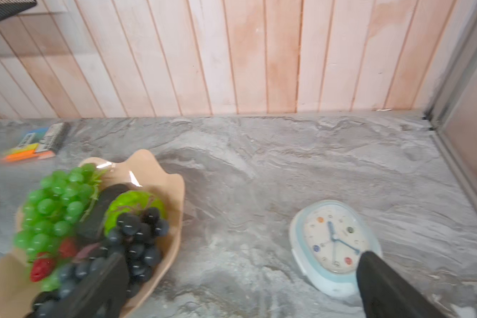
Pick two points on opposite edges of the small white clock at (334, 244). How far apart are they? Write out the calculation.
Actual span ≈ 10.0 cm
Opposite edges: (303, 273), (362, 220)
Apparent span = √((362 − 303)² + (273 − 220)²) = 79 px
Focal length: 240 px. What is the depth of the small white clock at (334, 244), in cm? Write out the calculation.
Distance from the camera = focal length × actual span / apparent span = 240 × 10.0 / 79 = 30.4 cm
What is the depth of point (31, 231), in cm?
30.5
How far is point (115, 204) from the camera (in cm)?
31.3
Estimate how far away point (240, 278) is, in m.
0.31
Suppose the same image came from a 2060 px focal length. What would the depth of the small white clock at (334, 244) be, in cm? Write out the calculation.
Distance from the camera = focal length × actual span / apparent span = 2060 × 10.0 / 79 = 260.8 cm
